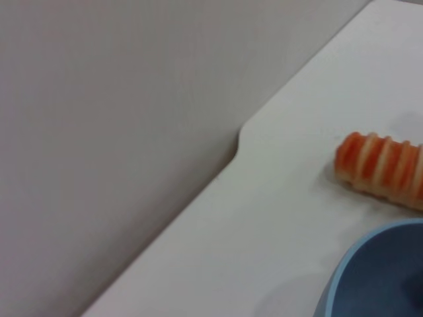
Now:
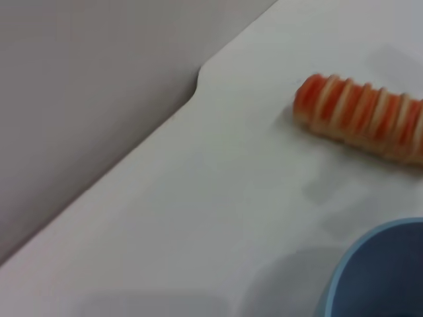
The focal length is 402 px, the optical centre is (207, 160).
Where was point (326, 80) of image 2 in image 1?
[365, 138]
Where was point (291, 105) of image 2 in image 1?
[331, 163]
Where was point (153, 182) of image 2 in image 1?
[202, 242]
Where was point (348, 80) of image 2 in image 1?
[387, 138]
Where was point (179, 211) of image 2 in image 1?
[228, 271]
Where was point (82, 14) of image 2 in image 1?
[139, 94]
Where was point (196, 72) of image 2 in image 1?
[237, 132]
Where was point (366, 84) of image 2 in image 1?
[405, 142]
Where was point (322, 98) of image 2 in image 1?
[363, 156]
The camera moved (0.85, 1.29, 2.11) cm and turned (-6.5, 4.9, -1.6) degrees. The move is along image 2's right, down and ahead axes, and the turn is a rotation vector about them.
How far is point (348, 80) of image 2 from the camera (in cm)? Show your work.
Same point in image 1: (387, 138)
Lens distortion: small
Without the rotation = (387, 138) rotated by (6.5, -4.9, 1.6) degrees = (350, 98)
Disparity in y = 98 − 80 = 18 px
Pixels from centre = 98 − 160 = -62 px
Depth = (focal length × move down − pixels from centre × move ahead) / disparity = (402 × 1.29 − (-62) × 2.11) / 18 = (518.58 − (-130.82)) / 18 = 649.4 / 18 = 36.1 cm
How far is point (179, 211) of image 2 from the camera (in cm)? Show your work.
Same point in image 1: (228, 271)
Lens distortion: small
Without the rotation = (228, 271) rotated by (6.5, -4.9, 1.6) degrees = (191, 223)
Disparity in x = 191 − 179 = 12 px
Pixels from centre = 191 − 207 = -16 px
Depth = (focal length × move right − pixels from centre × move ahead) / disparity = (402 × 0.85 − (-16) × 2.11) / 12 = (341.7 − (-33.76)) / 12 = 375.46 / 12 = 31.3 cm
